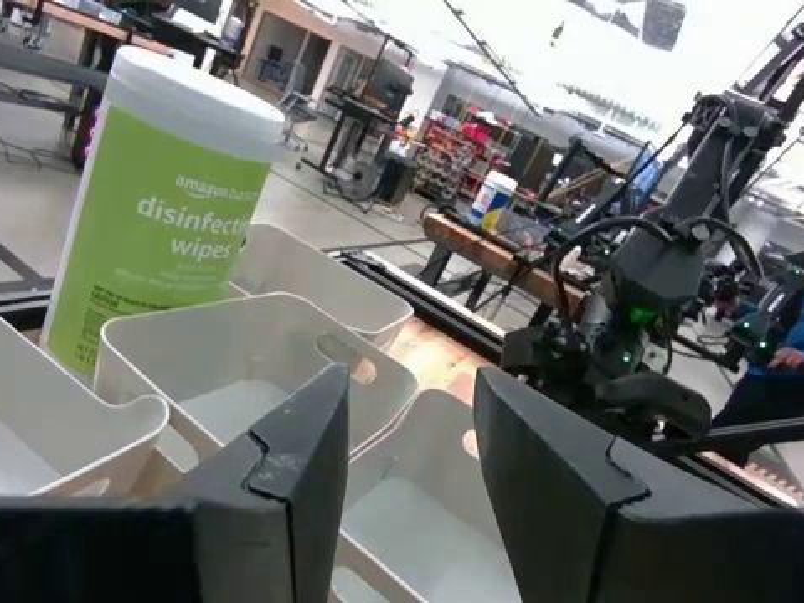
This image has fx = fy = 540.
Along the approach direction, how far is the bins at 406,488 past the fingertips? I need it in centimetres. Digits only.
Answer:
24.0
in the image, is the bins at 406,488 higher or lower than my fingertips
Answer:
lower
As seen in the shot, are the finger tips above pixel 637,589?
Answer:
yes
